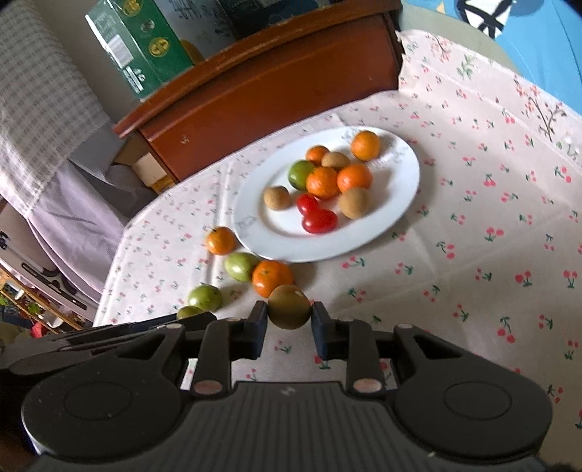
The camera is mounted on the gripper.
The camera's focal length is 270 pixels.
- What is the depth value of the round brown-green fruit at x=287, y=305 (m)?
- 0.136 meters
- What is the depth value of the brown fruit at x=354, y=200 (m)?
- 0.218 meters
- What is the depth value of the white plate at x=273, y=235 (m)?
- 0.258 meters
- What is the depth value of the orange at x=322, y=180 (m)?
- 0.251 meters
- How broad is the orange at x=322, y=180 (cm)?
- 3.0 centimeters
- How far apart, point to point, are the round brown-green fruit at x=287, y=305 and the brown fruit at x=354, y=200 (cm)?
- 12.0 centimeters
